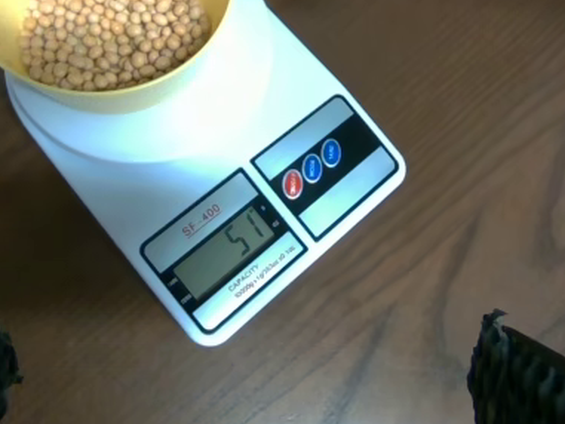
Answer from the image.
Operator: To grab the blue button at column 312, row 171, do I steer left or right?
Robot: Right
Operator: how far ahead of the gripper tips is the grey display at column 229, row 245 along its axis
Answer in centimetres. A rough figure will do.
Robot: 13 cm
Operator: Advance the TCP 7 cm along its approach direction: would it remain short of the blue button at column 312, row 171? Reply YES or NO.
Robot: YES
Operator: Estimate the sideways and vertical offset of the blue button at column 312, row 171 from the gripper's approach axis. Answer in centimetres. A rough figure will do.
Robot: 4 cm right / 4 cm down
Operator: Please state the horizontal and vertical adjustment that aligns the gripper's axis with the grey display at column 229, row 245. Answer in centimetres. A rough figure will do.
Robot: 1 cm left / 6 cm down
